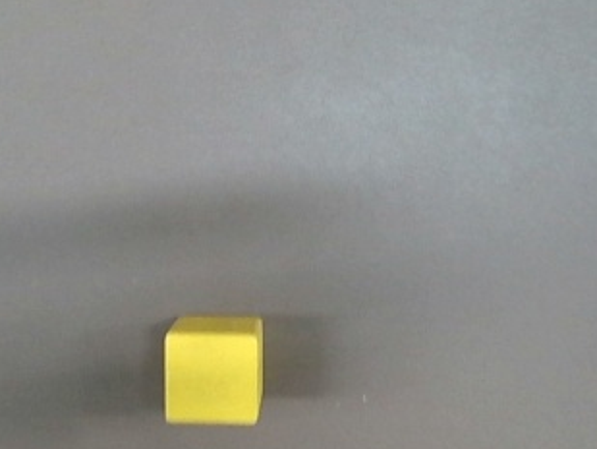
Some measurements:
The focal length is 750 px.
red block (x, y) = not found
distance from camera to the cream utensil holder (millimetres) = not in frame
est. distance the point at (369, 389) to the point at (356, 353) (millimetres) = 24
